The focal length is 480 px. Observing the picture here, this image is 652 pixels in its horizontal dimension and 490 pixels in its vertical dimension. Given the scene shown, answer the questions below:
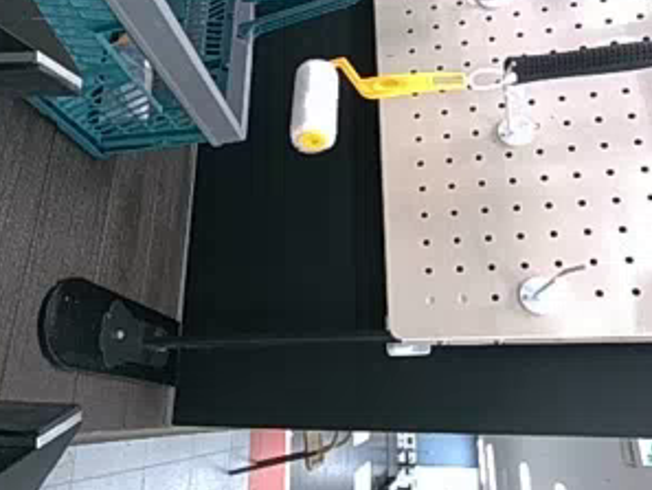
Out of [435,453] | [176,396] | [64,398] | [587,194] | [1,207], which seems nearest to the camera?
[1,207]

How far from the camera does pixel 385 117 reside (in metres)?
0.53

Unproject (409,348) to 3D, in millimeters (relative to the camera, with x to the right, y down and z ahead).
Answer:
(85, 106, 494)

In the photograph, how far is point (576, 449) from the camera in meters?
2.62

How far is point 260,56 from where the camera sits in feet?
2.23

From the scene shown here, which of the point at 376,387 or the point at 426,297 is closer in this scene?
the point at 426,297

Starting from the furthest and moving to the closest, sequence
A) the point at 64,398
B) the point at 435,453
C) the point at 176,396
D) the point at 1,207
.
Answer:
the point at 435,453
the point at 176,396
the point at 64,398
the point at 1,207

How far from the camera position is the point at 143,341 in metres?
0.50

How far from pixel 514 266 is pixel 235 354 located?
32.5cm

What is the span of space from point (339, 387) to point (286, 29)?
49.3cm

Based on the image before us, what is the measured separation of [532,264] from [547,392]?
0.14 metres

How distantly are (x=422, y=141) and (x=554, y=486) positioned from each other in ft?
9.06

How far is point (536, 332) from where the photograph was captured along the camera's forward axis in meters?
0.43

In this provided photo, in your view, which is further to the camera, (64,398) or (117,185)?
(117,185)

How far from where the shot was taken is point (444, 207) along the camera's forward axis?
48.1cm

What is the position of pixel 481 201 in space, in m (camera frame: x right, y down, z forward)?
(0.152, -0.043, 0.476)

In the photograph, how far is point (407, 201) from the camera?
0.49 m

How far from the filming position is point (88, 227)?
1.462 ft

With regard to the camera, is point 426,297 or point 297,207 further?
point 297,207

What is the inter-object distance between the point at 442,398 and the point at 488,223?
18.7 cm

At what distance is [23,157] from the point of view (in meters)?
0.37

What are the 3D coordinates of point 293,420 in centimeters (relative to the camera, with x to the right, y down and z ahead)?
(-3.7, 19.7, 53.2)

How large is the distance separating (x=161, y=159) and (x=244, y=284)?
0.610 ft
